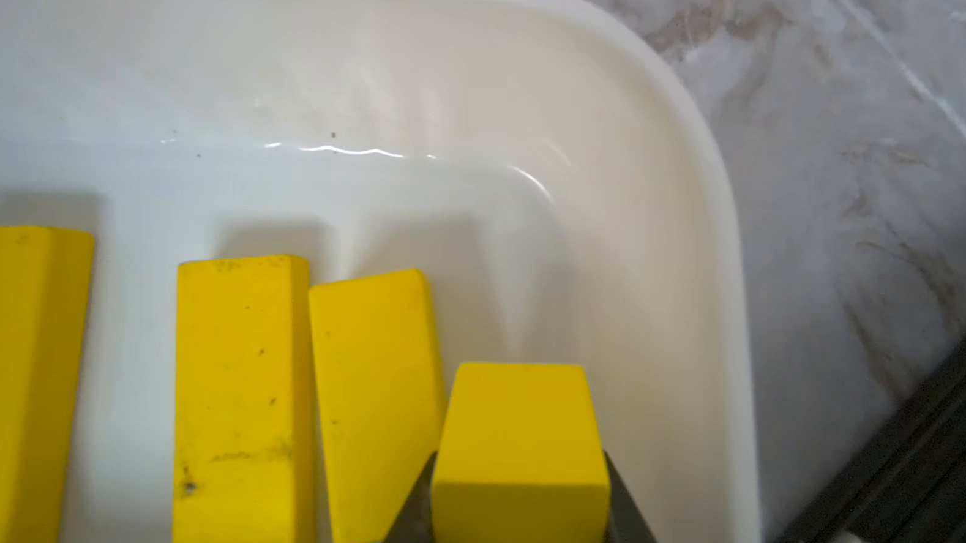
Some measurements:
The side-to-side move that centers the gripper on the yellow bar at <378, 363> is 1.4 in to the left.
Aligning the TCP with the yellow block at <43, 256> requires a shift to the left.
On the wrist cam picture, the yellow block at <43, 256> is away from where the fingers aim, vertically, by 1.5 in up.
